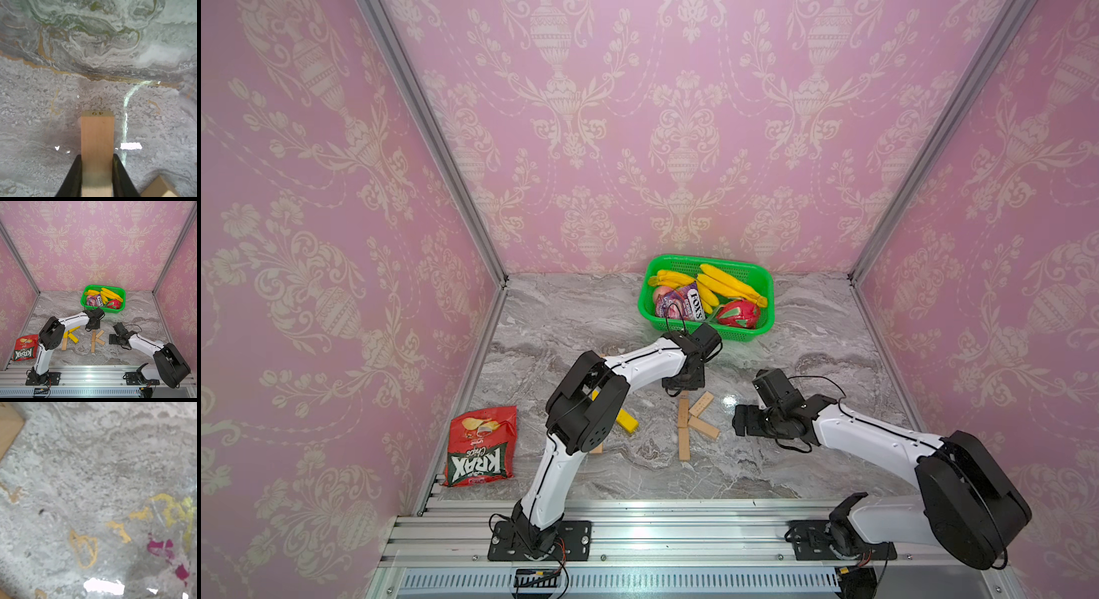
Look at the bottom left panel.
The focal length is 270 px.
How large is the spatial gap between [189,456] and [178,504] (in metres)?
0.018

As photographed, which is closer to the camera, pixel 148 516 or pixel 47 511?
pixel 148 516

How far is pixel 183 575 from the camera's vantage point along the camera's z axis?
10.3 cm

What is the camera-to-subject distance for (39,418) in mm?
129

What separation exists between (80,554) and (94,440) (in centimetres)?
4.6

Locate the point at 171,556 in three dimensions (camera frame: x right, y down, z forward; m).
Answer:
(0.029, 0.021, 0.104)

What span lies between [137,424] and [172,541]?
45 millimetres

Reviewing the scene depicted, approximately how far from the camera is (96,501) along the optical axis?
0.392 ft

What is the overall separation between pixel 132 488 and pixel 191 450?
28 millimetres

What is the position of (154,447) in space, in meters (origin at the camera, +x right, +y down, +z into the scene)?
(0.021, -0.019, 0.102)

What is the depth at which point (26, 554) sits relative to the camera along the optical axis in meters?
0.144

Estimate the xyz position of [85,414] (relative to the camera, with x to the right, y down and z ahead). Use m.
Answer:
(-0.004, -0.032, 0.117)

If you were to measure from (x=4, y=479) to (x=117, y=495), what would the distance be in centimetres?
5.7

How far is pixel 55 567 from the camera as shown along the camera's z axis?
5.33 inches

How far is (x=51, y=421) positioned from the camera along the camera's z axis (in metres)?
0.126

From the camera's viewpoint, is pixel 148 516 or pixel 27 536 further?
pixel 27 536

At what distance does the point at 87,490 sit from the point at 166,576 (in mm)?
47

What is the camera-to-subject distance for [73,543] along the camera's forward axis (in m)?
0.128

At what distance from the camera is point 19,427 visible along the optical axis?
133mm

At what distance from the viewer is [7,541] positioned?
0.149 m
